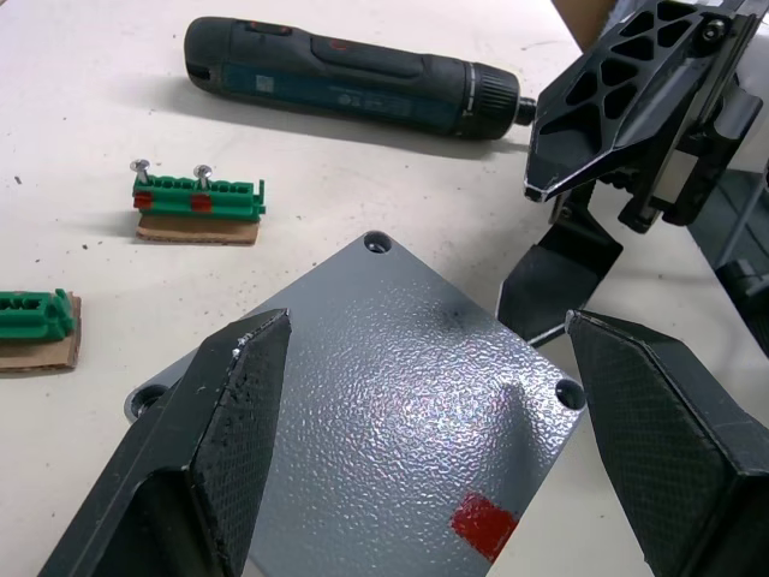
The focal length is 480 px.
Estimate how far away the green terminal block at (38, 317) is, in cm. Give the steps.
Real span ≈ 1.4 cm
Opposite edges: (38, 292), (38, 339)
Span in pixels = 339 - 292 = 47 px
Depth = focal length * real span / span in pixels = 480 * 1.4 / 47 = 14.3 cm
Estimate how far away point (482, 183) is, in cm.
25.3
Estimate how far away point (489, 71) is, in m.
0.251
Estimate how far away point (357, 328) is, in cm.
11.3
